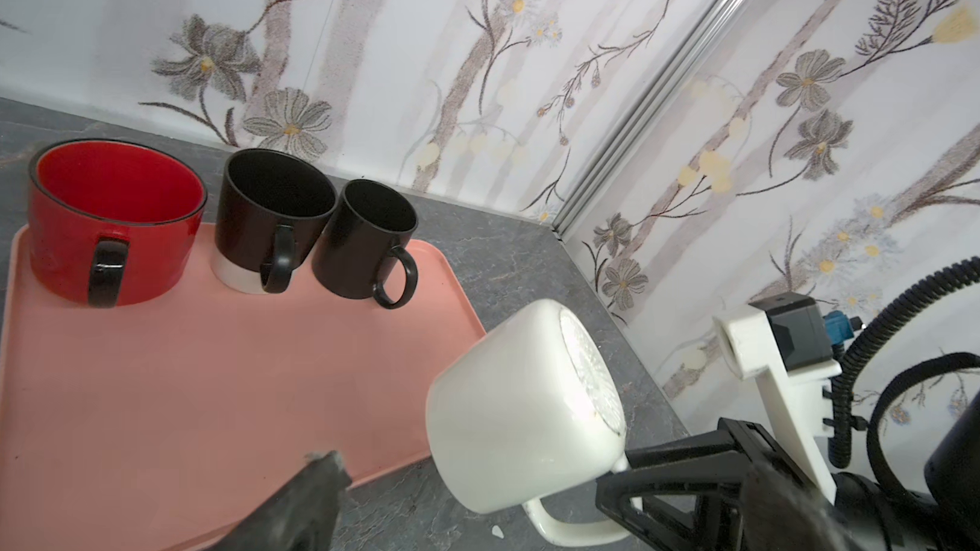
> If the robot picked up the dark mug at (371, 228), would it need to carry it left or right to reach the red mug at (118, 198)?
left
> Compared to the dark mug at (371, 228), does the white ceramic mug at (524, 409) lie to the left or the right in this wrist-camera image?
right
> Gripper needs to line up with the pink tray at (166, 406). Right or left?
left
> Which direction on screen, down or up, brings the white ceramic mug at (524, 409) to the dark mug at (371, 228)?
up
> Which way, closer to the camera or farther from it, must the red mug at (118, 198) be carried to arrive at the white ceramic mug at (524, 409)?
closer
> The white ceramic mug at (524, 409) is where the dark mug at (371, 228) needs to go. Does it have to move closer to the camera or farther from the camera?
closer
